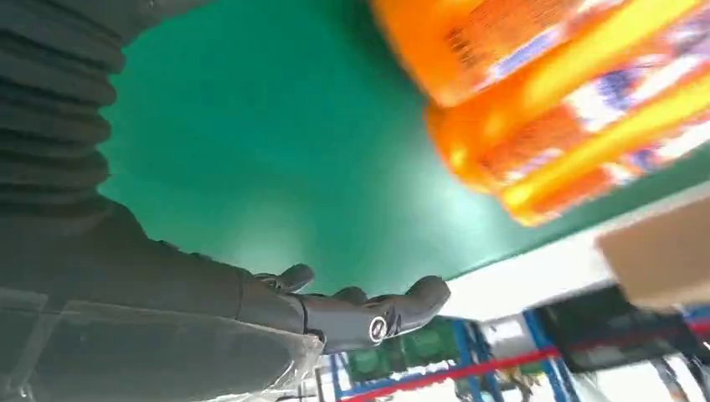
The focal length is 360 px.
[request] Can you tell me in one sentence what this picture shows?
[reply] A black robotic hand reaches over a green surface holding some blurry, shiny orange packages, with a cardboard box and blue and red racking in the background.
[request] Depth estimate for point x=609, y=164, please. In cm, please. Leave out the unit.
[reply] 26.4
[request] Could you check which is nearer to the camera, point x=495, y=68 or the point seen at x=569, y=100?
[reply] point x=495, y=68
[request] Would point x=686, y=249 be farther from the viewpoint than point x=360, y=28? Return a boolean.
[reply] true
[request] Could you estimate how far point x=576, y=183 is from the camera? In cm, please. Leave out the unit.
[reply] 27.9
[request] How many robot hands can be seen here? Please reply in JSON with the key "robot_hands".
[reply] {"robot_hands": 1}
